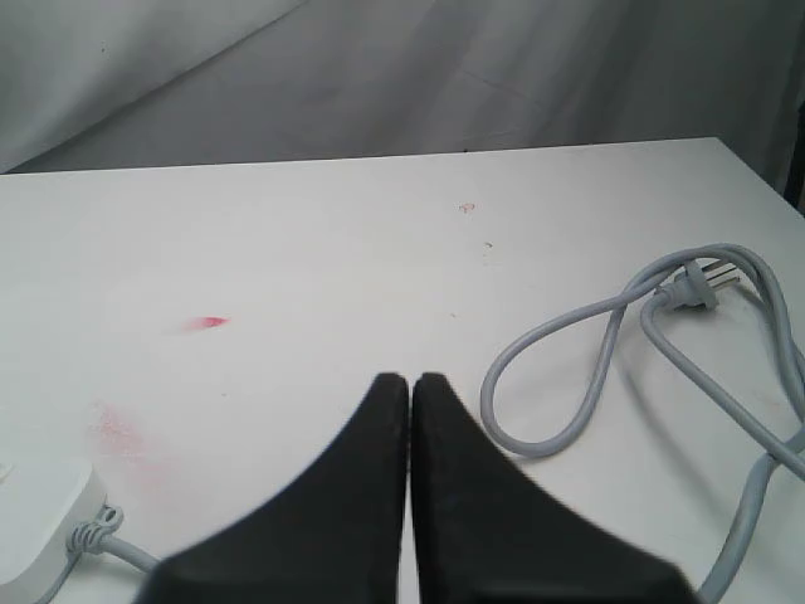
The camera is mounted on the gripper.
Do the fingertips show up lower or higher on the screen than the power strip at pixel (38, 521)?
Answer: higher
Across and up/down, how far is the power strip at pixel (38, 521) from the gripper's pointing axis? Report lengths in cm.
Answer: 16.5 cm left; 13.1 cm down
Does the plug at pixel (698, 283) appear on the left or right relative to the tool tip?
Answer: right
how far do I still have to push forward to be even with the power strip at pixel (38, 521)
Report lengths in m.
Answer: about 0.128 m
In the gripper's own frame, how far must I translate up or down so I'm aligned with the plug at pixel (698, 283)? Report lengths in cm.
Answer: 7.1 cm down
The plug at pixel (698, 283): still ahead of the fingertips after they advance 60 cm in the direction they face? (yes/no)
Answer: no
